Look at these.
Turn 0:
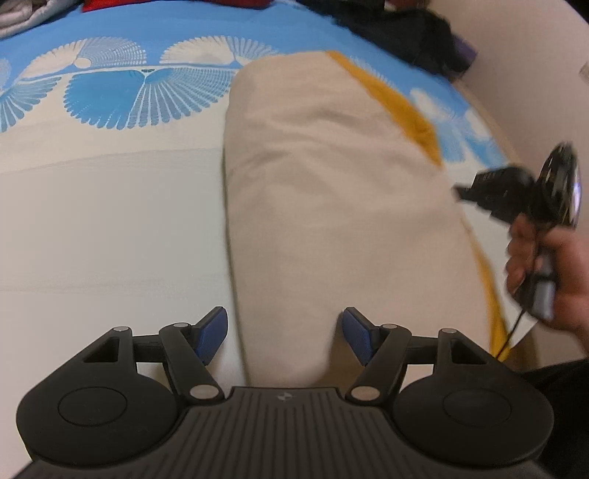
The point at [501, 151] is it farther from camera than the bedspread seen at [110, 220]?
Yes.
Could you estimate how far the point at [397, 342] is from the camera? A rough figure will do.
9 cm.
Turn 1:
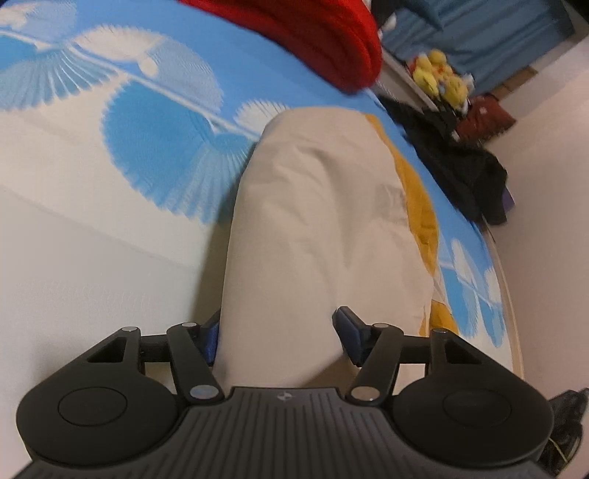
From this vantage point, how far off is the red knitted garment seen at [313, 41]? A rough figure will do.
56 cm.
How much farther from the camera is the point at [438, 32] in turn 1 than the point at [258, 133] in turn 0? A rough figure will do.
106 cm.
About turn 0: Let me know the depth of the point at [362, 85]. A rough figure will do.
24 cm.
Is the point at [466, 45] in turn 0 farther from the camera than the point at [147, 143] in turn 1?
Yes.
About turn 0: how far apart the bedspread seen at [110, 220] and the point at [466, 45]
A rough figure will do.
170 cm.
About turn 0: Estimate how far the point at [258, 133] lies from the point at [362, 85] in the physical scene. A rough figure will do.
14 cm.
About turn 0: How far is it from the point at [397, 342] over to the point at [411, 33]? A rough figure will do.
113 cm.
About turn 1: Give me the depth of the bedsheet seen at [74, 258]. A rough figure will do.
16 cm.
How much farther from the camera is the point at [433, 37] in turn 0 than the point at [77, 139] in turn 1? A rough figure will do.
53 cm.
